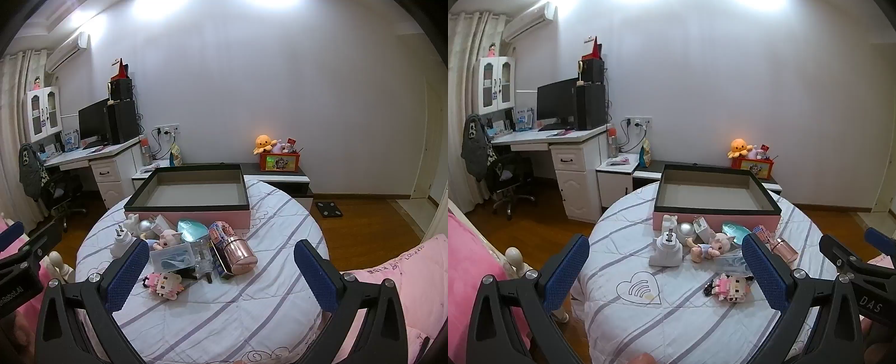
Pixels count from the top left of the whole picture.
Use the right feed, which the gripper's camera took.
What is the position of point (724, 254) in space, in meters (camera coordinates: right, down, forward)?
(0.098, 0.134, 0.311)

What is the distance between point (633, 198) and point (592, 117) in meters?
1.114

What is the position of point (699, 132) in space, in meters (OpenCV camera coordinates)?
(0.244, -0.427, 1.538)

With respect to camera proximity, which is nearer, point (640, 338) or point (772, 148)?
point (640, 338)

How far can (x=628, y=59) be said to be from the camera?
1.307m

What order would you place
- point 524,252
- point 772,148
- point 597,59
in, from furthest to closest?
point 772,148, point 597,59, point 524,252

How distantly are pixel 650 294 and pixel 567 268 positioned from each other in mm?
203

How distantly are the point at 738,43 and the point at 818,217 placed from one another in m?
1.958

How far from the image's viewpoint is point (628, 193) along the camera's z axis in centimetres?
142.3

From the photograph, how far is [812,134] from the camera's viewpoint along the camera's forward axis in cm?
138.4

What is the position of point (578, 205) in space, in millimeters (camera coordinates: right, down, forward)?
(-765, 196, 1353)

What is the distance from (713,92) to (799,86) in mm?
861

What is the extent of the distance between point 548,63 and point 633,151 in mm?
1422

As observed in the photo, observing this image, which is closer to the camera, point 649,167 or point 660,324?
point 660,324

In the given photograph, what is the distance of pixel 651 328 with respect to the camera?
18.2 cm

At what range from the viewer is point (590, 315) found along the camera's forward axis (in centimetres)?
19.7

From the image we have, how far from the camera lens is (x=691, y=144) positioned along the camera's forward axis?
1589 millimetres

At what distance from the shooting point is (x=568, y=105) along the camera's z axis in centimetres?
136.7

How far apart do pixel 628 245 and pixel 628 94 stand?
146.2 cm

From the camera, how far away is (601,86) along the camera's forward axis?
1.306 m

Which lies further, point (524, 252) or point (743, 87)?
point (743, 87)

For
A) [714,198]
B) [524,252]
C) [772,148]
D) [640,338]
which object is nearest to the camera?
[640,338]

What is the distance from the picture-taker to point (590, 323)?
18.8 centimetres
